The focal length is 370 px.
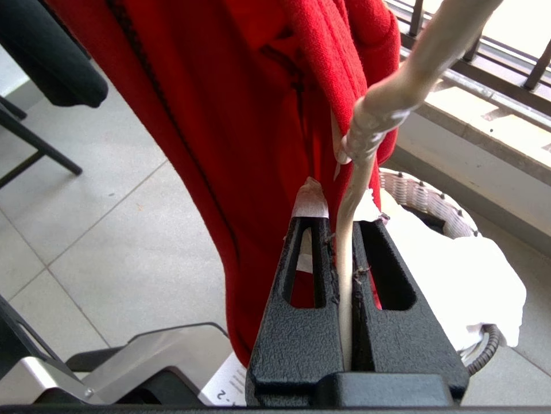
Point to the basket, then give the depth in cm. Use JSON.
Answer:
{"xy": [426, 195], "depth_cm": 62.5}

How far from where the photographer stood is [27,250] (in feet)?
3.692

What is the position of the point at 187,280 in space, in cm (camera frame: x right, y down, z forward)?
(-22.8, 19.0, 99.1)

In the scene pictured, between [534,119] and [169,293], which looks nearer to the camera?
[534,119]

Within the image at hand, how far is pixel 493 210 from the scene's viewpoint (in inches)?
34.59

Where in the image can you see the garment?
(230, 115)

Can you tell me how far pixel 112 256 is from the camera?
1.066 m

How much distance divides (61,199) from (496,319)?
119.9 centimetres

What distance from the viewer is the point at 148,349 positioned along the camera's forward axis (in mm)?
672

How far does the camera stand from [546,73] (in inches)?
26.93

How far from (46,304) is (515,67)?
1255 millimetres

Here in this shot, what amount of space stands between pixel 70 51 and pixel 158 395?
1.795 feet

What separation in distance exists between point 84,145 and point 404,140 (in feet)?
3.344

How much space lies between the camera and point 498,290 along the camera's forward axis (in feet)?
1.624

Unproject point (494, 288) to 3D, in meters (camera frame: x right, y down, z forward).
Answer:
(0.304, 0.113, 0.496)

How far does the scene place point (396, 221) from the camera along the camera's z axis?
0.596 meters

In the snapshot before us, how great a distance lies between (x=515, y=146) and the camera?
2.259ft

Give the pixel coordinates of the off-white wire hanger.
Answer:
(392, 92)

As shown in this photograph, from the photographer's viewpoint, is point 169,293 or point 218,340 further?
point 169,293

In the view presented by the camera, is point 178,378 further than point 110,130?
No
